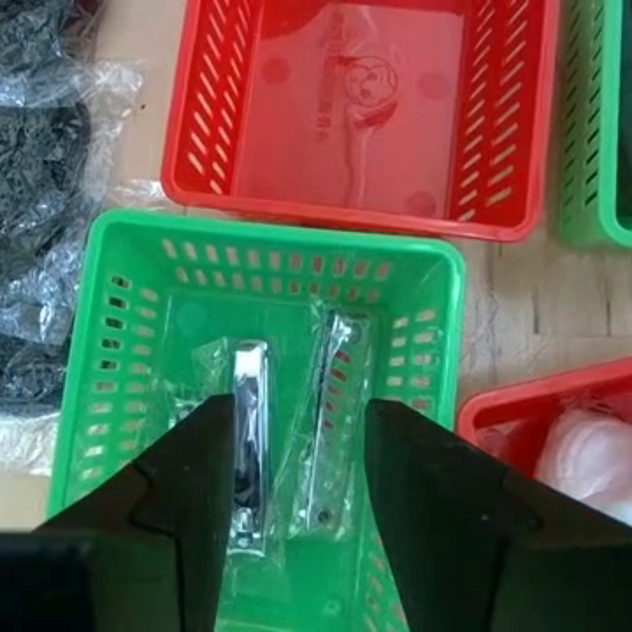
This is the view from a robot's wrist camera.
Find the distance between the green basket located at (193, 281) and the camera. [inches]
8.4 in
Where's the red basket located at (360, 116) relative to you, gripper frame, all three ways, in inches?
1.4 in to the right, 2.0 in up, 5.8 in forward
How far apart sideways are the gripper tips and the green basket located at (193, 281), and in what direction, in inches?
1.2 in to the left
